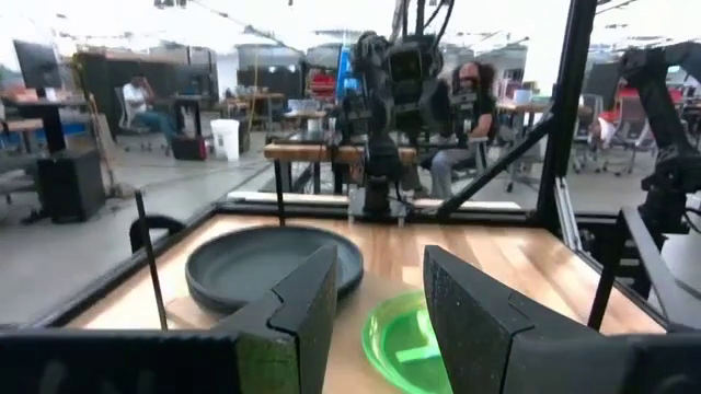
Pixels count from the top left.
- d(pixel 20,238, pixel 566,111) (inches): 155.3
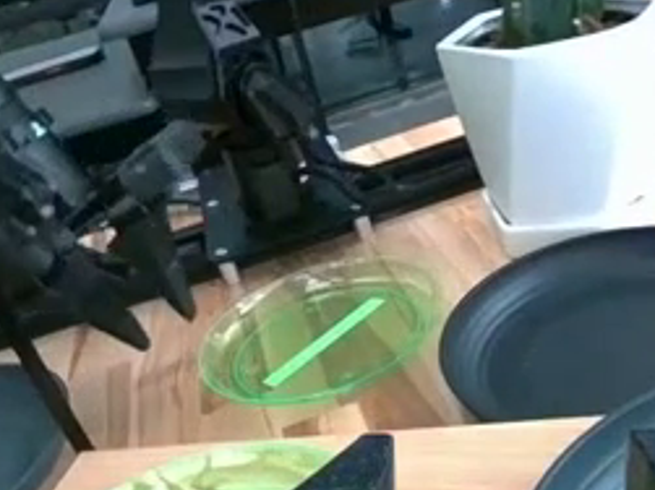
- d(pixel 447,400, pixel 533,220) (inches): 6.2
